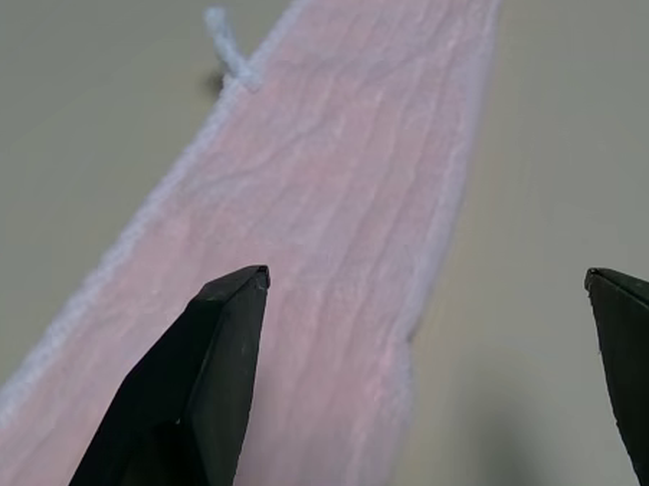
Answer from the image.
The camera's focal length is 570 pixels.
Q1. Need depth of pixel column 370, row 340 from the camera.
A1. 19 centimetres

Q2. Quick one: depth of pixel column 2, row 373?
A2. 21 centimetres

Q3. From this vantage point, how far off is the towel near column 346, row 164?
A3. 24 centimetres

